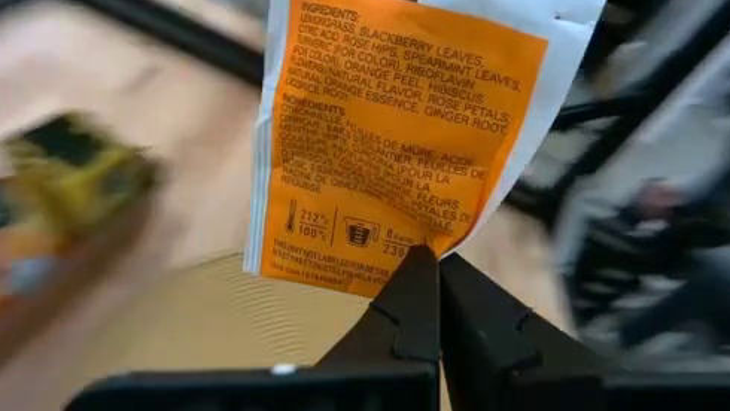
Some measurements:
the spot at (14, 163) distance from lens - 0.321 meters
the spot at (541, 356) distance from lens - 0.061 meters
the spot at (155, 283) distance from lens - 0.391 meters
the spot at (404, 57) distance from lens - 0.103 meters
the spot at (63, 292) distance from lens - 0.337 meters
